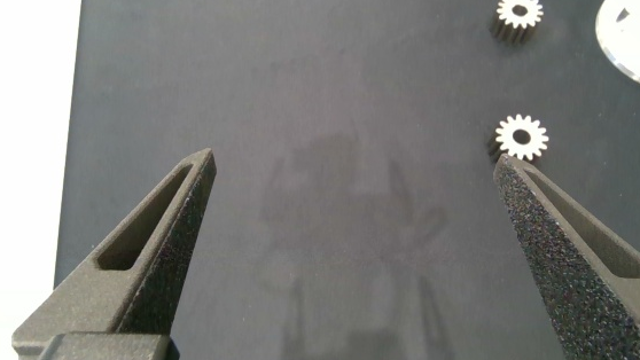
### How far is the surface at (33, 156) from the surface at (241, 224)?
23.6 cm

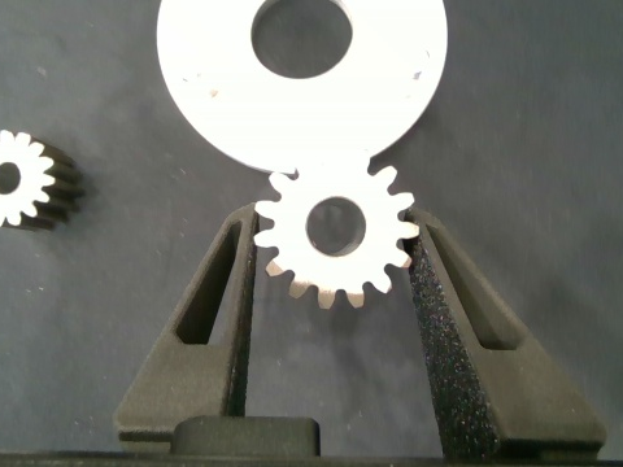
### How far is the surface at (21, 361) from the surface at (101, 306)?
4.7 cm

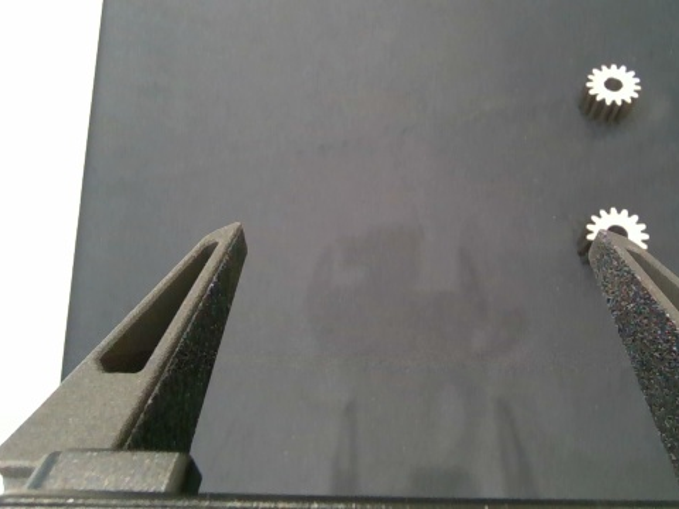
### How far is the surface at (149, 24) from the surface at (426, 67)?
30.2 cm

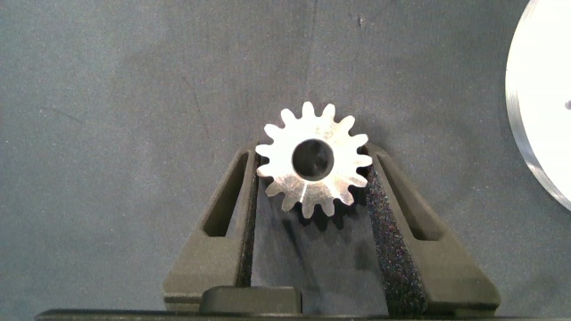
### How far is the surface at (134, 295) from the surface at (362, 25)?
16.4 cm

